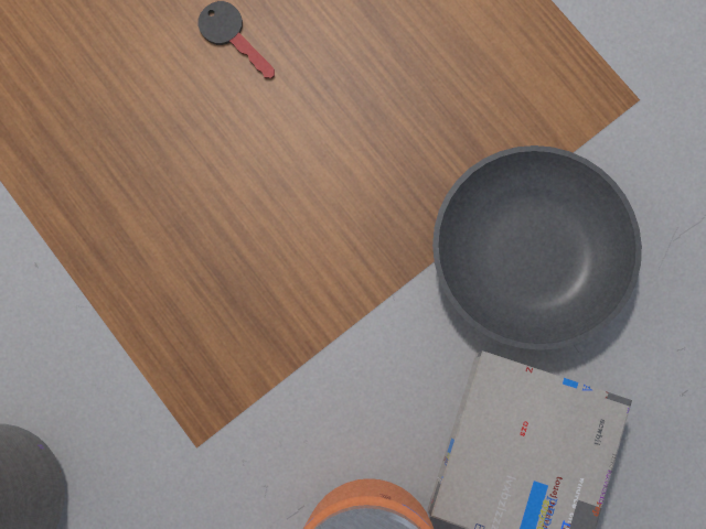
Operator: What's the 3D distance the bowl at pixel [537, 247] to the box at pixel [527, 450]? Answer in a sentence.
Robot: The direct distance between the bowl at pixel [537, 247] and the box at pixel [527, 450] works out to 0.108 m.
Operator: The spot at [606, 444] or the key at pixel [230, 32], which one's closer? Answer in a sentence.
Robot: In the comparison between the key at pixel [230, 32] and the spot at [606, 444], the closer to the camera is the spot at [606, 444].
Operator: Range to the box at pixel [527, 450]? Answer in a sentence.
Robot: The image puts the box at pixel [527, 450] at a depth of 0.412 m.
Operator: In this picture, how far from the camera is the bowl at pixel [537, 247]? Answer in a sentence.
Robot: The bowl at pixel [537, 247] lies at roughly 0.452 m from the camera.
Operator: What distance separates the spot at [492, 213] from the camera? Answer in a sentence.
Robot: In camera coordinates, the spot at [492, 213] has a depth of 0.455 m.
Operator: Less than 0.2 m between the lens and the spot at [9, 10]?
Robot: No.
Operator: what is distance of the spot at [370, 55] to the camera
Answer in a sentence.
Robot: From the lens, the spot at [370, 55] is about 0.476 m away.
Operator: I'm wondering how far the spot at [509, 130] is from the spot at [139, 435]. Answer in a sentence.
Robot: distance from the spot at [139, 435] to the spot at [509, 130] is roughly 0.259 m
